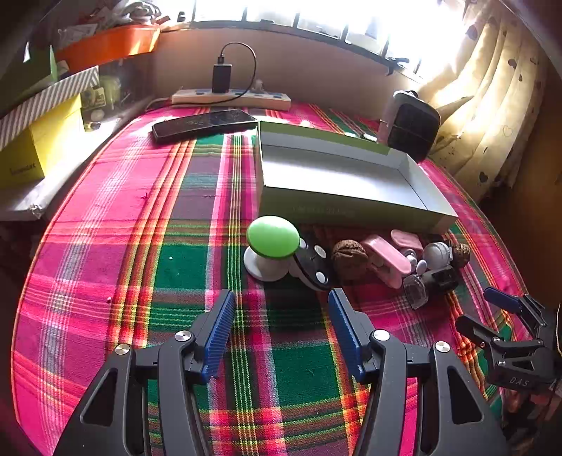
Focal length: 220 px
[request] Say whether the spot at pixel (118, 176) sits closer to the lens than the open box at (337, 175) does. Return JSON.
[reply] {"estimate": true}
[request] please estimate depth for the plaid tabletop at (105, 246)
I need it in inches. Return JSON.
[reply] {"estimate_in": 5.2}
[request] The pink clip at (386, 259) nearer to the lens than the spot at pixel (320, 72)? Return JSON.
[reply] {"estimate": true}
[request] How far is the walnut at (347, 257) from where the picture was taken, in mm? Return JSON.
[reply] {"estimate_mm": 144}
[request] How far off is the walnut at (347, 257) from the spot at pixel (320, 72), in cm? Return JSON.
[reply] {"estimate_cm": 58.0}
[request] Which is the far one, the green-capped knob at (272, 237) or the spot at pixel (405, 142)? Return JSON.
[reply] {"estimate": "spot at pixel (405, 142)"}
